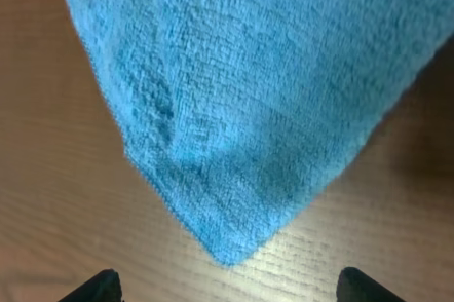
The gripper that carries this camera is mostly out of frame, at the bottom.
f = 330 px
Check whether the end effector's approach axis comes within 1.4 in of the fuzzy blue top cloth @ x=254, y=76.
Nope.
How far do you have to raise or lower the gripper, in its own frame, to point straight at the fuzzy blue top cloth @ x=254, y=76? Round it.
Up: 2 in.
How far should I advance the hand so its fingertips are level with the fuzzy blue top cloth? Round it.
2 in.
